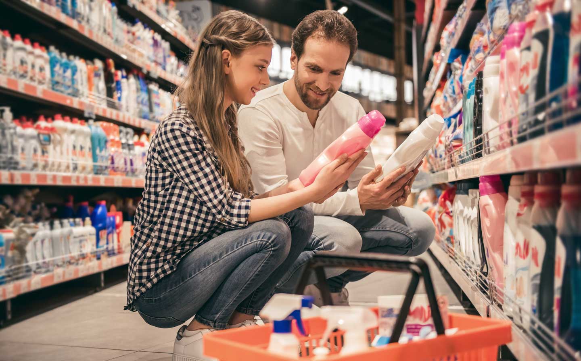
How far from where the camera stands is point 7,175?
2324 millimetres

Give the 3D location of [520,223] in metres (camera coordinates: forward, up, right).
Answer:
(1.16, -0.09, 0.51)

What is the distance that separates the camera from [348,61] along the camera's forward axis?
2137mm

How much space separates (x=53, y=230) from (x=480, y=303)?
2.25 metres

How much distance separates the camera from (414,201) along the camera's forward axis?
6164 mm

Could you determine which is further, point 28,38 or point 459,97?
point 28,38

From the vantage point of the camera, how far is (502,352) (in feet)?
5.14

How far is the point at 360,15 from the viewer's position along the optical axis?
12375mm

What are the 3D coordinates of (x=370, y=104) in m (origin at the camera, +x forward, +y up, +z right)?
(13.89, 2.00, 2.12)

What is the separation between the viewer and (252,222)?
1524 millimetres

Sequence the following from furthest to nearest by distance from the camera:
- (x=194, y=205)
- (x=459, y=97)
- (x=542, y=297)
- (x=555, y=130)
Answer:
(x=459, y=97)
(x=194, y=205)
(x=542, y=297)
(x=555, y=130)

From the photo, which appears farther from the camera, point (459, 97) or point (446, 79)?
point (446, 79)

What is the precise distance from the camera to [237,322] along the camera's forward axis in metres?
1.58

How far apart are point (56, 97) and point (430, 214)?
227 cm

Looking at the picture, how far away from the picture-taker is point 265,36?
5.57ft

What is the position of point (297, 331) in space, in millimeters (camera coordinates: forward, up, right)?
(972, -280, 12)

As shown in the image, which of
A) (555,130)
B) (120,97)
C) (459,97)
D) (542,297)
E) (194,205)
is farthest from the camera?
(120,97)

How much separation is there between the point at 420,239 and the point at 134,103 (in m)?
2.66

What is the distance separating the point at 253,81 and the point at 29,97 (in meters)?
1.86

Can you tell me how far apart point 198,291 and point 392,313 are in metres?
0.67

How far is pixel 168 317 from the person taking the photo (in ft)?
5.06

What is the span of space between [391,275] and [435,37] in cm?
168

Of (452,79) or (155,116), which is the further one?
(155,116)
